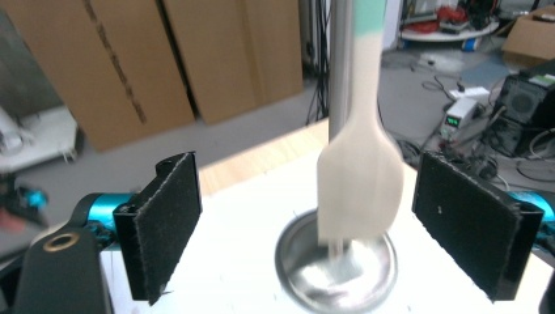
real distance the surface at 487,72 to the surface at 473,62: 0.7ft
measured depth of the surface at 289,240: 1.2ft
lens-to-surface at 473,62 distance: 7.2ft
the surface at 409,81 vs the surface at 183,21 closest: the surface at 183,21
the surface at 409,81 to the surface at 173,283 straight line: 7.1ft
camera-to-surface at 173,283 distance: 1.1ft
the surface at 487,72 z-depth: 6.7ft
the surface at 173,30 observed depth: 4.7ft
